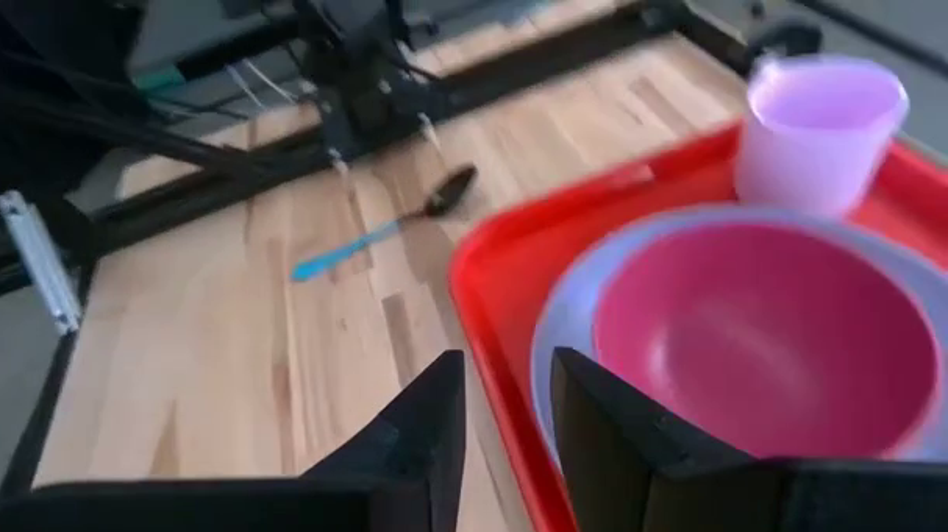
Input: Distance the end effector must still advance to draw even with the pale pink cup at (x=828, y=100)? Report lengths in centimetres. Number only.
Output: 28.7
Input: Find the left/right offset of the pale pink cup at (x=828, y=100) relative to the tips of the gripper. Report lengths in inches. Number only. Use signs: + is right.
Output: 10.0
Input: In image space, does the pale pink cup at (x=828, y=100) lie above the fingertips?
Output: yes
